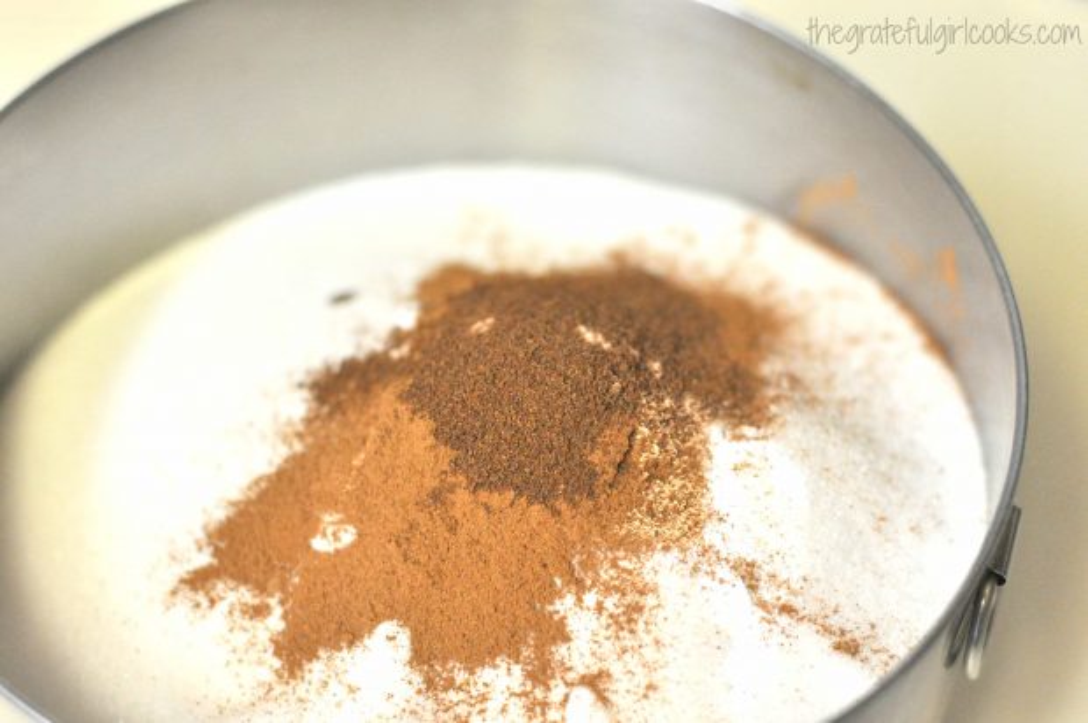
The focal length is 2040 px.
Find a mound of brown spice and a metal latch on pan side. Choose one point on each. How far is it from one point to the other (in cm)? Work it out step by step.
Mound of brown spice: pixel (495, 469), depth ≈ 30.5 cm
Metal latch on pan side: pixel (985, 602), depth ≈ 29.1 cm
Difference across the image ≈ 7.2 cm
Depth difference = 30.5 - 29.1 = 1.4 cm
Total distance = √(difference across the image² + depth difference²) = √(7.2² + 1.4²) = 7.3 cm
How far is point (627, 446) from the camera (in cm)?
30.7
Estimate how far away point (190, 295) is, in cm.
37.2
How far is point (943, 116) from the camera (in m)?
0.397
